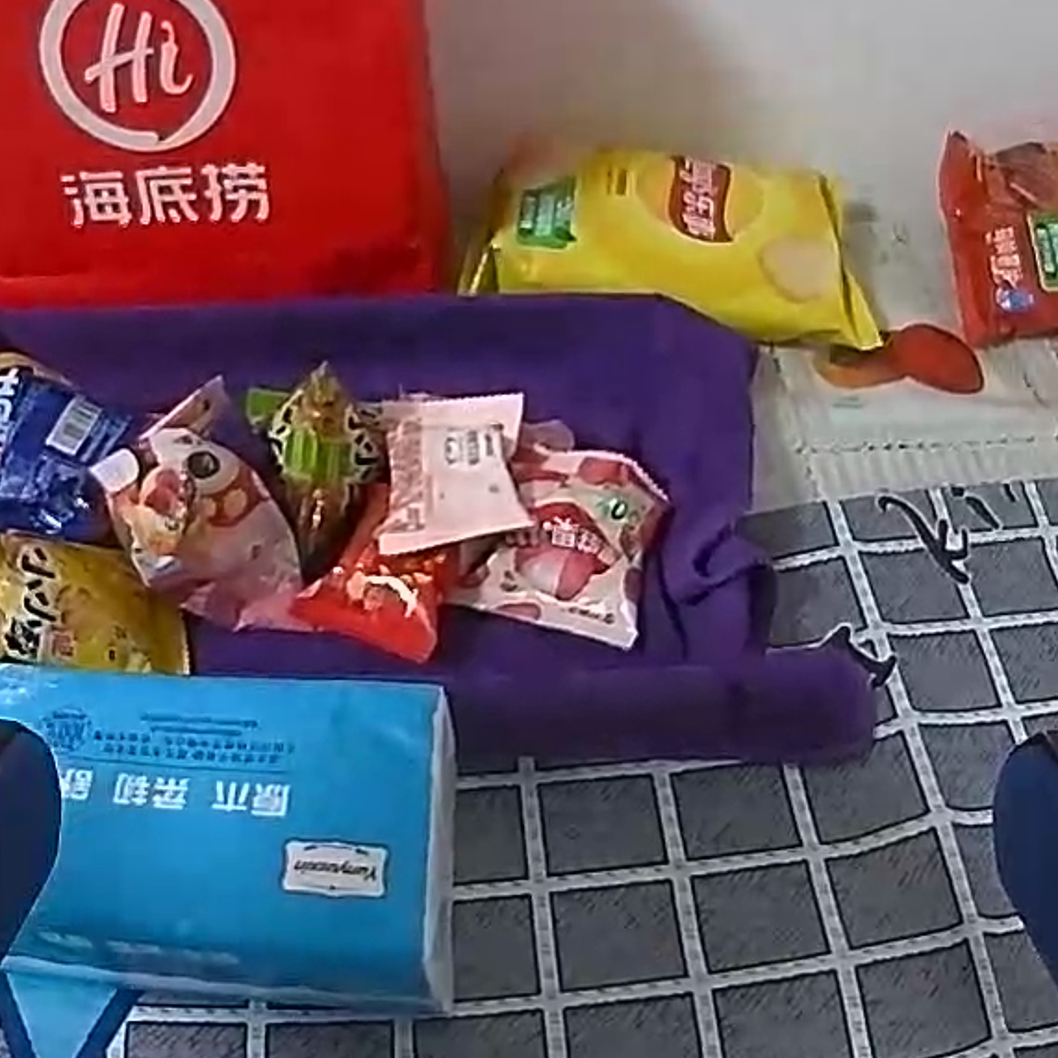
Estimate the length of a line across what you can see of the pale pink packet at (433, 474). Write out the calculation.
True span ≈ 4.4 cm
Edges: (389, 476), (511, 472)
Apparent span = √((511 - 389)² + (476 - 472)²) = 122 px
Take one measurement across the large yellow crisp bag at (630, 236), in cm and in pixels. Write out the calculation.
True span ≈ 16.6 cm
Edges: (492, 219), (845, 264)
Apparent span = √((845 - 492)² + (264 - 219)²) = 356 px
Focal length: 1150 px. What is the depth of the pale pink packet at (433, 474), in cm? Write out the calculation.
Distance = focal length × true span / apparent span = 1150 × 4.4 / 122 = 41.5 cm
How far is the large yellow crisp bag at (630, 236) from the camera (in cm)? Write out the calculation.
Distance = focal length × true span / apparent span = 1150 × 16.6 / 356 = 53.6 cm
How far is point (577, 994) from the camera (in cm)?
29.8
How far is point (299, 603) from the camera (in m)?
0.39
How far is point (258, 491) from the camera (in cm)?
39.5
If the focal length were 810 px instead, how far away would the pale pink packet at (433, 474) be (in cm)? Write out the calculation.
Distance = focal length × true span / apparent span = 810 × 4.4 / 122 = 29.2 cm
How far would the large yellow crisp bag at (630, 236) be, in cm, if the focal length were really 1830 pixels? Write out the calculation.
Distance = focal length × true span / apparent span = 1830 × 16.6 / 356 = 85.3 cm
